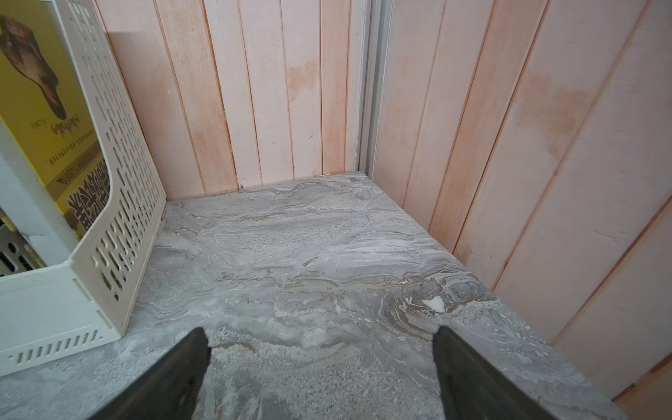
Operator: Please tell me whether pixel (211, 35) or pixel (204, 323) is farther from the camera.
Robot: pixel (211, 35)
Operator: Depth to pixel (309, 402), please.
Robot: 7.3 inches
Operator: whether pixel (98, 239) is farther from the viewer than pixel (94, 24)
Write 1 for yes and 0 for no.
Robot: 0
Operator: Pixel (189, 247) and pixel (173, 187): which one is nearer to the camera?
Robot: pixel (189, 247)
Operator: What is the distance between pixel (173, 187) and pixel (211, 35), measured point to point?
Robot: 10.3 inches
